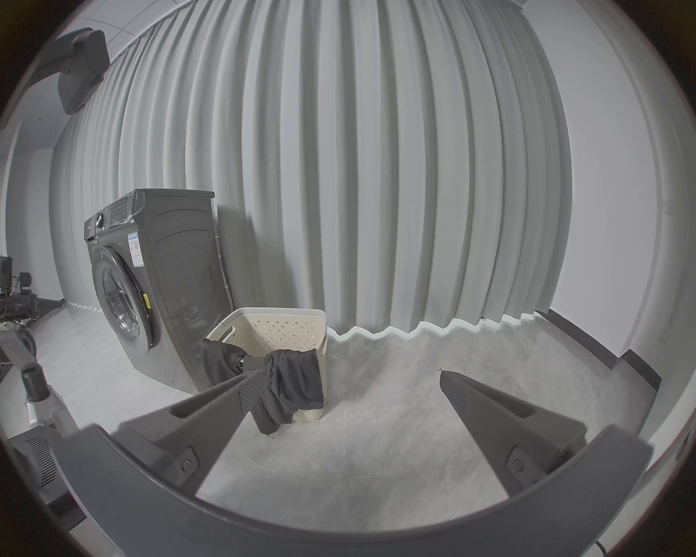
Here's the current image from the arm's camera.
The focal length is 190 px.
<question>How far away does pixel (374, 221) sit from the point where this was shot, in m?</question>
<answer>0.880 m</answer>
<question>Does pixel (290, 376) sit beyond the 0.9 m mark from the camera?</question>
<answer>nope</answer>
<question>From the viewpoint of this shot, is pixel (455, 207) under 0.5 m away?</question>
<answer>nope</answer>
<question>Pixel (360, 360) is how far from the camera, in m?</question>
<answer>0.890 m</answer>
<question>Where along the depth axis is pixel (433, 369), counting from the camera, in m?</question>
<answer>0.802 m</answer>
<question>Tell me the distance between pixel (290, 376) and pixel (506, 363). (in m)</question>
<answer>1.044 m</answer>
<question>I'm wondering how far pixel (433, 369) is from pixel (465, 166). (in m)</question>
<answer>1.010 m</answer>
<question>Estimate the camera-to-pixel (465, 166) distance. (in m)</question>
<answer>0.761 m</answer>
